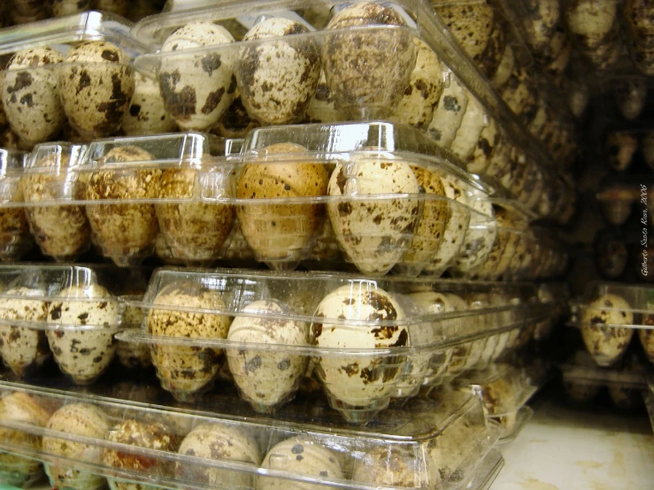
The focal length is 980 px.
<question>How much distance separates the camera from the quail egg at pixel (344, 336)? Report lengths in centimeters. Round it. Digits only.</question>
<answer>27</answer>
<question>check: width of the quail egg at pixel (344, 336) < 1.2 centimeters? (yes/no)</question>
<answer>No.</answer>
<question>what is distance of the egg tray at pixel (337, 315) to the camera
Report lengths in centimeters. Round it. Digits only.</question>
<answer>27</answer>
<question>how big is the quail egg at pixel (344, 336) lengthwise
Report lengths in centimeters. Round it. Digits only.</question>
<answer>4</answer>
